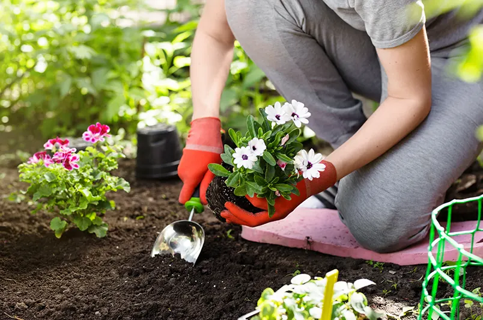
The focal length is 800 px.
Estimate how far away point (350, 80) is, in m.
1.60
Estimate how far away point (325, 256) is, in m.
1.47
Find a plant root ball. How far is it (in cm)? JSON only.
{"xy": [224, 196], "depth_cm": 132.4}
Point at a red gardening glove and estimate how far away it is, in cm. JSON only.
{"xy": [280, 201], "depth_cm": 129.3}
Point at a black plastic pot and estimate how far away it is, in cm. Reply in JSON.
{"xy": [158, 152], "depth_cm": 183.9}
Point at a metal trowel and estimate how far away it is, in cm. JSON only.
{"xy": [182, 234], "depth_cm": 145.4}
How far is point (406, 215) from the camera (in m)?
1.40
